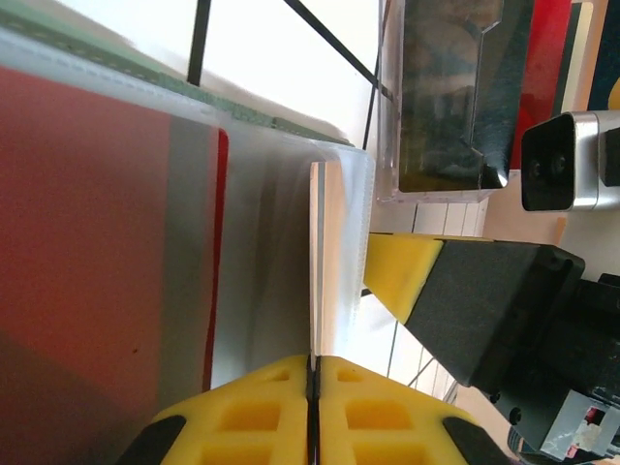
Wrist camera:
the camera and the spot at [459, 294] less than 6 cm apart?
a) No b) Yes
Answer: a
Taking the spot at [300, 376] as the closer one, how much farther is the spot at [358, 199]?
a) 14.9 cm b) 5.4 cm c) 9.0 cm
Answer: b
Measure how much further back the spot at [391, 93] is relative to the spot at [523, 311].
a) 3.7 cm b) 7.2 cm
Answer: a
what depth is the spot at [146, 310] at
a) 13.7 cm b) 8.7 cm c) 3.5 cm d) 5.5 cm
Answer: b
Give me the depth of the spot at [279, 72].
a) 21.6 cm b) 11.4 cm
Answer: b
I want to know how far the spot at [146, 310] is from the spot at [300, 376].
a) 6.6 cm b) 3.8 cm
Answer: b
